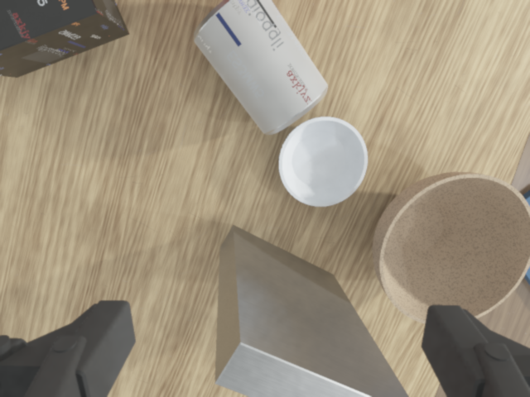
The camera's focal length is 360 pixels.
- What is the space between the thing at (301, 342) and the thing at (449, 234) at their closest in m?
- ~0.035 m.
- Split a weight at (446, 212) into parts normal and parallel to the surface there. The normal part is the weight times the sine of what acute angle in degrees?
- ~54 deg.
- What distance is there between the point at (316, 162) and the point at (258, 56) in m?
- ~0.139 m.
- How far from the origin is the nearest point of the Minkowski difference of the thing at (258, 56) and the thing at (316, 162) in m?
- ~0.013 m.
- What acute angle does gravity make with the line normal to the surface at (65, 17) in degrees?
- ~0 deg.
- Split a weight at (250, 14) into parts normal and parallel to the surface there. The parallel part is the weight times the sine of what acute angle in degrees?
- ~16 deg.
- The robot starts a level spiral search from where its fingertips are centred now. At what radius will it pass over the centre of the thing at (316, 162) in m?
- ~0.087 m.
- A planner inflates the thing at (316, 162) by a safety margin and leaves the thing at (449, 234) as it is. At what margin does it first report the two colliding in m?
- ~0.036 m.
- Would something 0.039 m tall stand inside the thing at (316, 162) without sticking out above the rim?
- No.
